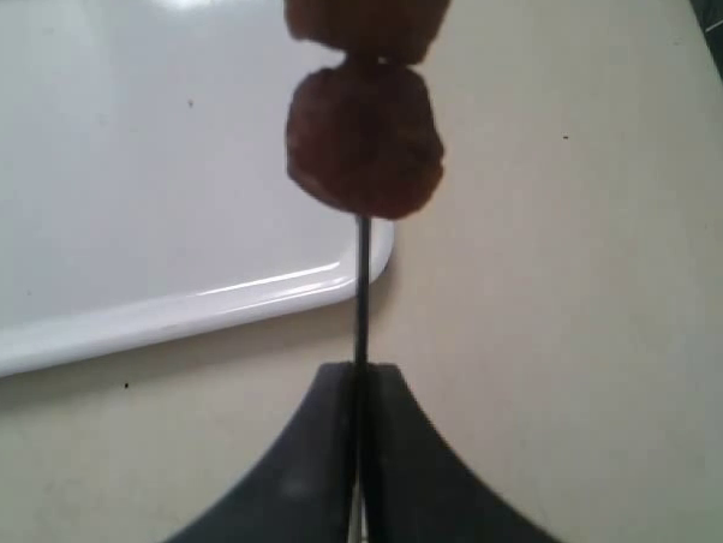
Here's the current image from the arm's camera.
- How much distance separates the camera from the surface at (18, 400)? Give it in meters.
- Around 0.230 meters.
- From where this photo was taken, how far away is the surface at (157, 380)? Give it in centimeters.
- Roughly 23.5 centimeters.
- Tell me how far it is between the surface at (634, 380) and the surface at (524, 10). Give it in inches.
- Approximately 7.2 inches.
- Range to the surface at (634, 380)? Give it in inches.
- The surface at (634, 380) sits about 9.9 inches away.
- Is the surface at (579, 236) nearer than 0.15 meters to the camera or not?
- no
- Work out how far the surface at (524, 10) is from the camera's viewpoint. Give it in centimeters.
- That's 29.3 centimeters.
